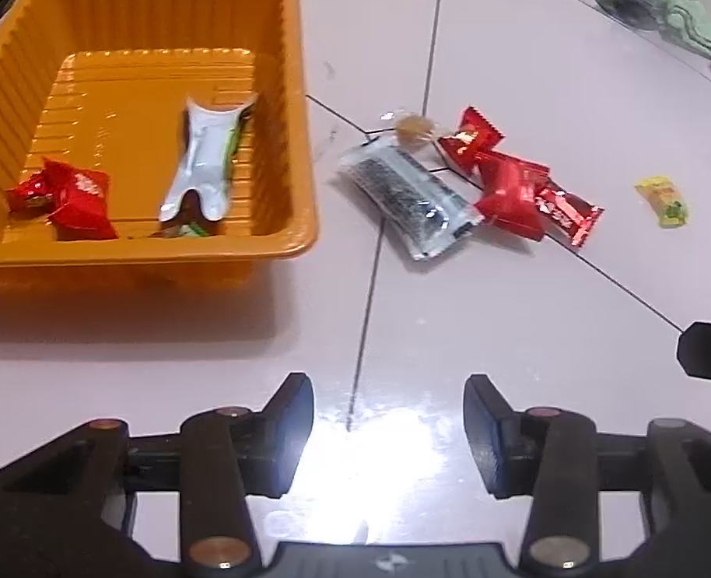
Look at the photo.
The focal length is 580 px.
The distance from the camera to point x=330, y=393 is 29.6 centimetres.
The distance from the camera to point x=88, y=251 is 24.0 centimetres.
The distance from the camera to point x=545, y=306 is 34.3 centimetres.
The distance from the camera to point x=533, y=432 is 10.4 centimetres.
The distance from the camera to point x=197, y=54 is 42.4 centimetres.
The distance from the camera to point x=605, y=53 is 52.3 centimetres.
